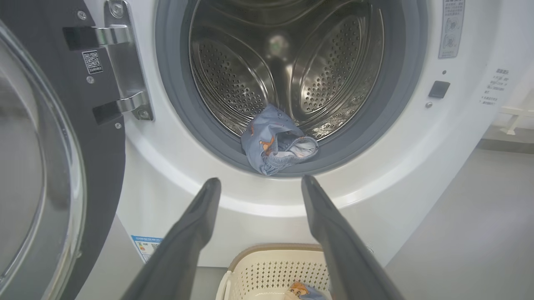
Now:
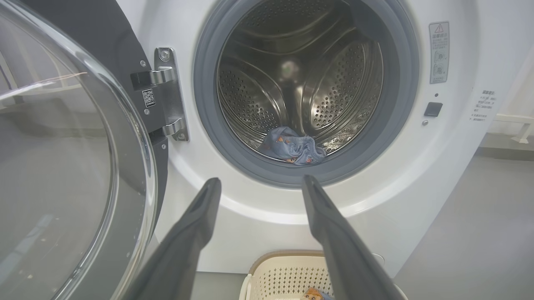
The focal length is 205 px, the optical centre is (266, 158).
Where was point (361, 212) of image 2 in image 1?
[352, 204]
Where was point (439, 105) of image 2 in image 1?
[446, 84]
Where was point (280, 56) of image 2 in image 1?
[268, 29]
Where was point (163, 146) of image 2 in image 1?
[117, 125]
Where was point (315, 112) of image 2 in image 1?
[305, 95]
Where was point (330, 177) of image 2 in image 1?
[320, 165]
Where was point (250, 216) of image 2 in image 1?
[229, 208]
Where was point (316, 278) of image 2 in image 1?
[302, 272]
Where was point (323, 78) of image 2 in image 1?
[315, 57]
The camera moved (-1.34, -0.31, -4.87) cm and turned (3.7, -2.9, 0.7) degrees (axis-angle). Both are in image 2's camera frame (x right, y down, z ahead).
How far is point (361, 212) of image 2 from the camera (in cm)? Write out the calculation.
In image 1: (352, 204)
Lens distortion: small
With the camera's turn undone = (352, 204) rotated by (-3.7, 2.9, -0.7) degrees = (367, 218)
Shift in x = 367 - 361 = 6 px, too small to triangulate
Estimated depth ≈ 40.1 cm
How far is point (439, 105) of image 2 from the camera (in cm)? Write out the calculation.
In image 1: (446, 84)
Lens distortion: too large to triangulate
Estimated depth ≈ 30.8 cm
